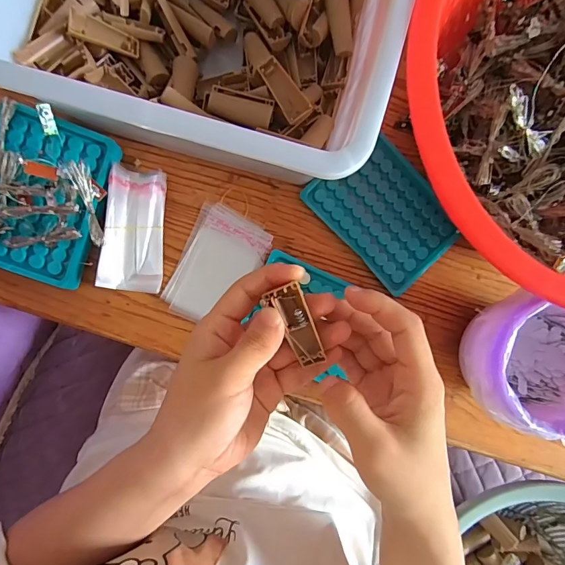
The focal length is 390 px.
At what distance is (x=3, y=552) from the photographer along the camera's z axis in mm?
242

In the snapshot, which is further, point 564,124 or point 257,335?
point 564,124

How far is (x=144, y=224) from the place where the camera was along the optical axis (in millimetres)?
355

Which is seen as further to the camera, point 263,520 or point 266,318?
point 263,520

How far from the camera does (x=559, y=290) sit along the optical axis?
0.858 ft

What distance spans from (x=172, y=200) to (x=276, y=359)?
0.201m

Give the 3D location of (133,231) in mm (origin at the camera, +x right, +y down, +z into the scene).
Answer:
(-133, -42, 353)

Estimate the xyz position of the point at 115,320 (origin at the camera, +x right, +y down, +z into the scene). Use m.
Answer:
(-0.155, 0.038, 0.356)

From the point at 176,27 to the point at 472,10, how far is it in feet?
0.806

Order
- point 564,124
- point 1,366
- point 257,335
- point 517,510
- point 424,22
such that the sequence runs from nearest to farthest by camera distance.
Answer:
1. point 257,335
2. point 424,22
3. point 564,124
4. point 1,366
5. point 517,510

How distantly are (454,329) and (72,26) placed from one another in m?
0.401

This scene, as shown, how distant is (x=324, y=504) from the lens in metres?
0.341

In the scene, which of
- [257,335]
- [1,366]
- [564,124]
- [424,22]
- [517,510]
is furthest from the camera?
[517,510]

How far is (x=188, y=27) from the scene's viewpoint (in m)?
0.349

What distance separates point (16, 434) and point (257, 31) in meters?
0.492

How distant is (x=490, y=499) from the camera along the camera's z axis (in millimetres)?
367

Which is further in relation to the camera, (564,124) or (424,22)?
(564,124)

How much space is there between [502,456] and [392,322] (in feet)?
0.878

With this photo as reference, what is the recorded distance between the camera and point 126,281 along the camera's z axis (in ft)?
1.152

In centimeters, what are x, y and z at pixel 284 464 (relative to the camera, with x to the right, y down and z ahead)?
(0.2, 17.2, 34.7)

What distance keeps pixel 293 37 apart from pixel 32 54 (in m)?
0.203

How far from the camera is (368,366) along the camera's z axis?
24.2cm

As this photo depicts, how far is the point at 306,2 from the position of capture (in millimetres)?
338
